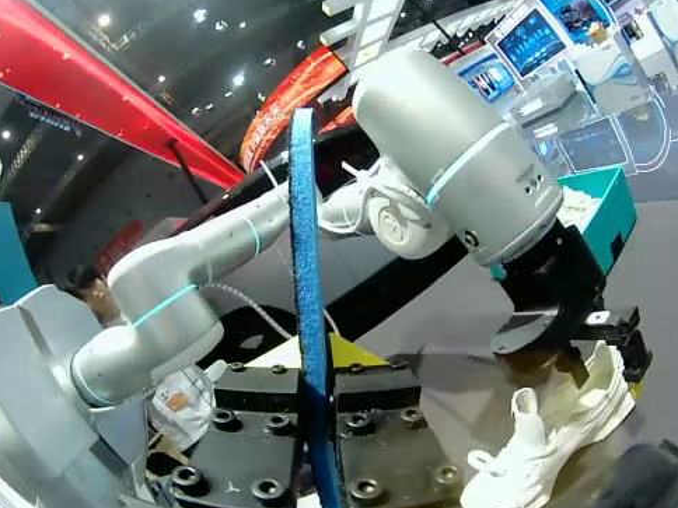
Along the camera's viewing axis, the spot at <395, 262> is 2.811 m out.
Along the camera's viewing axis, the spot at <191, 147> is 5.746 m out.
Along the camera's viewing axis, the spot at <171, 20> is 3.421 m out.
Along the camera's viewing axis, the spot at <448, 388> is 0.545 m out.
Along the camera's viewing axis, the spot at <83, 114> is 3.391 m out.
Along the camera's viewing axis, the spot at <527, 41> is 4.756 m out.
